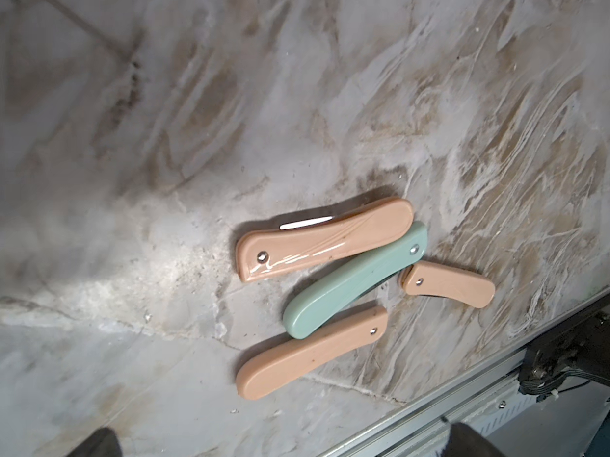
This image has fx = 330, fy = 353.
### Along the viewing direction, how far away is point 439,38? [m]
around 0.168 m

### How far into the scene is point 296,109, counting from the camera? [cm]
around 14.3 cm

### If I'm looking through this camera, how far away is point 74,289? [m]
around 0.120 m

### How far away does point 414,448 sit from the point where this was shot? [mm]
around 305 mm

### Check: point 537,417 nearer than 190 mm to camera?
no

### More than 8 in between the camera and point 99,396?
no

